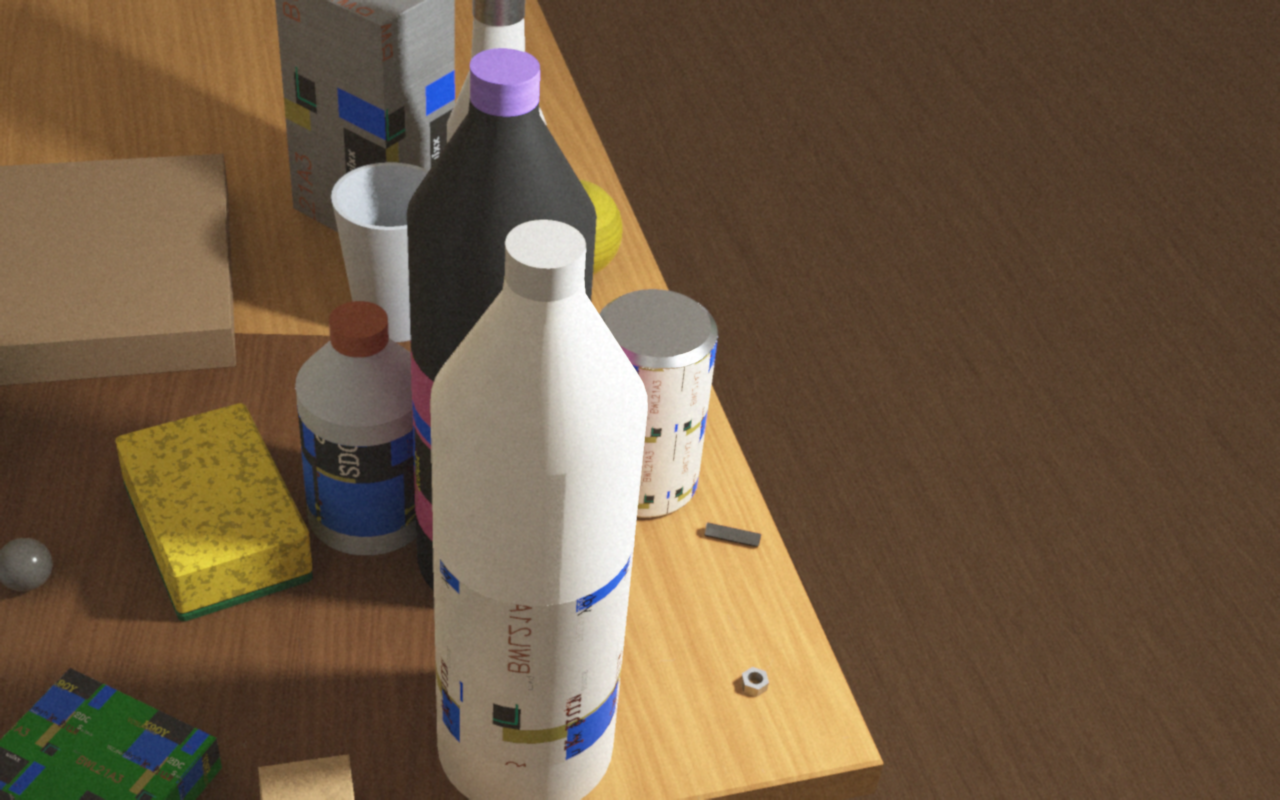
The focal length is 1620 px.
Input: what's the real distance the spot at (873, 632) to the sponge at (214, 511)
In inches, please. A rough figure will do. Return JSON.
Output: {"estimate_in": 47}
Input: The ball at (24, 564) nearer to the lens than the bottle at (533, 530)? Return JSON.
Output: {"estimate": false}
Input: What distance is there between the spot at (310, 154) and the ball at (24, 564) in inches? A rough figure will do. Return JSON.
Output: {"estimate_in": 14}
